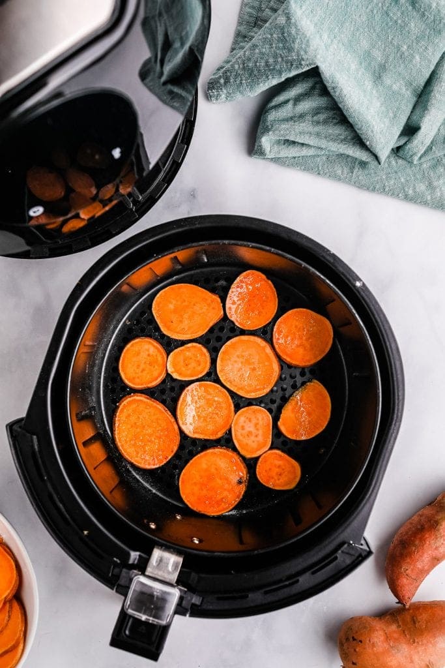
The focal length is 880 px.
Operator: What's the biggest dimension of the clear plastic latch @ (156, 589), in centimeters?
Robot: 5.0 centimeters
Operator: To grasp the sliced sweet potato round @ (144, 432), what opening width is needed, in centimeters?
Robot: 5.9 centimeters
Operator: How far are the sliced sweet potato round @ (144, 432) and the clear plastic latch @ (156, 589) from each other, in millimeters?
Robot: 137 millimeters
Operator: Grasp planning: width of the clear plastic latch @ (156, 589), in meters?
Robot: 0.033 meters
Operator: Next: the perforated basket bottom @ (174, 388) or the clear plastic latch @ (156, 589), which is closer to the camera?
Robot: the clear plastic latch
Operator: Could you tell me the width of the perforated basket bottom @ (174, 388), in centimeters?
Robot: 19.4 centimeters
